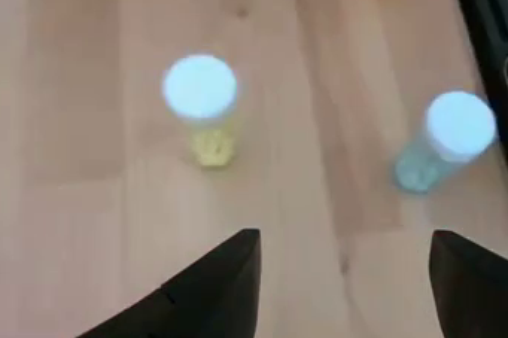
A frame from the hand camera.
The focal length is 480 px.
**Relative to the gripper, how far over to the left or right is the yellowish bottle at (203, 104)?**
left 0.046 m

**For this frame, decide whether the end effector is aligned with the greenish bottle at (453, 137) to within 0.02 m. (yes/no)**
no

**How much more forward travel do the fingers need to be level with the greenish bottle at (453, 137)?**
0.079 m

